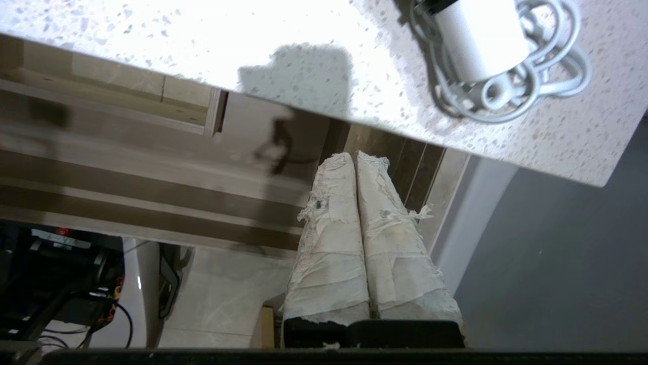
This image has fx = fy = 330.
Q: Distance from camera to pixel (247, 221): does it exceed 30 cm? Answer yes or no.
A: yes
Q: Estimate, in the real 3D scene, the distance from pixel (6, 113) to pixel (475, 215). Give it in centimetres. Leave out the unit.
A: 91.3
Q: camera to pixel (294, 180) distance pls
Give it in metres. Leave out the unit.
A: 0.795
